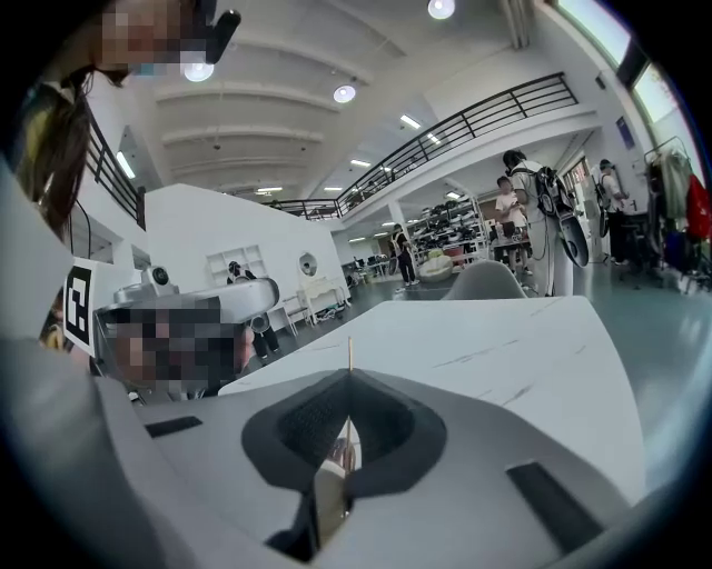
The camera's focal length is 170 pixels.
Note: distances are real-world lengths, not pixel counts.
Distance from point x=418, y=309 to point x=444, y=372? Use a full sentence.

Measured point to point, point x=444, y=372 and point x=418, y=309 are 0.32 metres apart.

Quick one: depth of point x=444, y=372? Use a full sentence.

From where the picture was taken, point x=444, y=372 is about 0.23 metres away.

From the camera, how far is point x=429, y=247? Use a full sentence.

Judging by eye, point x=429, y=247 is 4.22 metres from the camera.

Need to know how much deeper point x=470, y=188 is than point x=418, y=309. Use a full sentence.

From the viewpoint, point x=470, y=188 is farther than point x=418, y=309 by approximately 4.01 metres.

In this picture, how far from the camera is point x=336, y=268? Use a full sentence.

In camera coordinates, point x=336, y=268 has a depth of 4.30 metres.

